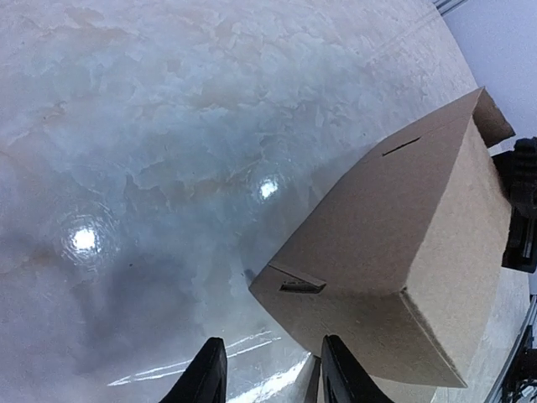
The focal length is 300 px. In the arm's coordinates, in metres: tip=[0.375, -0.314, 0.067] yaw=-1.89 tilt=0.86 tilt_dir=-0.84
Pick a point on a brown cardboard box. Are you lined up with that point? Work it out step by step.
Brown cardboard box: pixel (390, 268)
Spot straight below the gripper: (217, 327)
Gap right in the picture ≈ 0.017 m
Gap up in the picture ≈ 0.027 m
Picture right, in the arm's axes = (cos(yaw), sin(yaw)) = (cos(-1.89), sin(-1.89)) = (-0.314, -0.949)
Picture up, in the arm's axes = (-sin(yaw), cos(yaw)) = (0.949, -0.314)
Move = gap right · picture right + gap up · picture up = 0.017 · (-0.314, -0.949) + 0.027 · (0.949, -0.314) = (0.020, -0.025) m
New position = tip + move = (0.375, -0.314) + (0.020, -0.025) = (0.395, -0.339) m
Distance to move = √(0.020² + (-0.025)²) = 0.032 m
Lined up (within 0.02 m)? 0.032 ≥ 0.02, so no
